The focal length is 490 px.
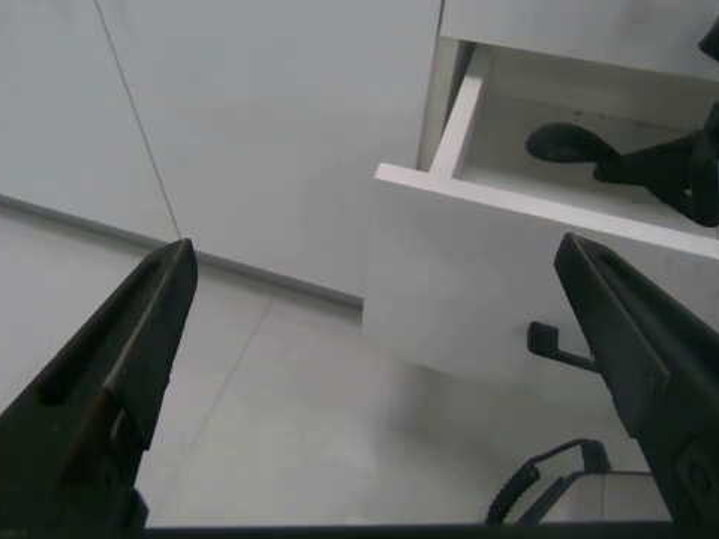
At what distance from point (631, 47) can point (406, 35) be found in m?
0.193

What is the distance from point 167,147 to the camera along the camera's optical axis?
0.677m

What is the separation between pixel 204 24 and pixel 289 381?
535 mm

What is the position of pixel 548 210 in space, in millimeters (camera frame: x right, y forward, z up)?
(118, 316, 37)

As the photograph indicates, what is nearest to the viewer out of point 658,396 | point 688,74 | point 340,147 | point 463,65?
point 658,396

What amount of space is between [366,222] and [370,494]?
15.42 inches

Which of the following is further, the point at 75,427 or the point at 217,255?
the point at 217,255

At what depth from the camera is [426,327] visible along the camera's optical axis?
1.403 feet

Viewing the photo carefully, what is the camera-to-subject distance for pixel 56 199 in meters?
0.855

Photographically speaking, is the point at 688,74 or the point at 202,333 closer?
the point at 688,74

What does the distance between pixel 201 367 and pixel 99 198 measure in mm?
330

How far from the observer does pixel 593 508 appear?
0.481 m

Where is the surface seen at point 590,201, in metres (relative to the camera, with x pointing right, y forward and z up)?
(0.266, 0.585, 0.079)

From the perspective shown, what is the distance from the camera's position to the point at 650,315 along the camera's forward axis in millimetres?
102

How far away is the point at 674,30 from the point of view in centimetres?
40.5

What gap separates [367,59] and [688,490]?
1.594 ft

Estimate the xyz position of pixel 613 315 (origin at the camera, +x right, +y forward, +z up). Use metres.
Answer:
(0.054, 0.108, -0.010)

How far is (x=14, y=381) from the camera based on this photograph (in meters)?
0.798

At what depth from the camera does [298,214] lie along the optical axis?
2.287ft

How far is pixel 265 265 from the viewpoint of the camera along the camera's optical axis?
2.650ft

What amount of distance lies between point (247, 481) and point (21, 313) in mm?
530

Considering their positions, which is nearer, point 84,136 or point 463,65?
point 463,65

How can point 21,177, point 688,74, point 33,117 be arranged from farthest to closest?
point 21,177 → point 33,117 → point 688,74
